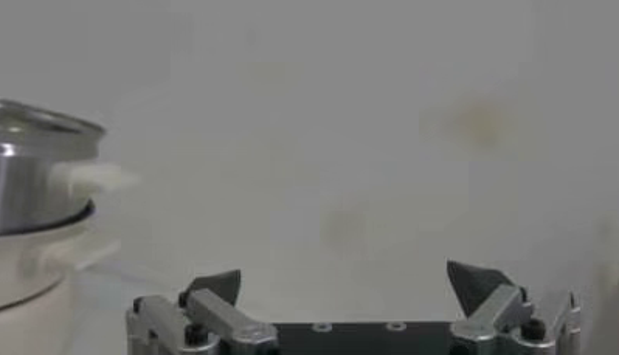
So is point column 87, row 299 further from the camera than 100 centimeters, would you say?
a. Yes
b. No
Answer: b. No
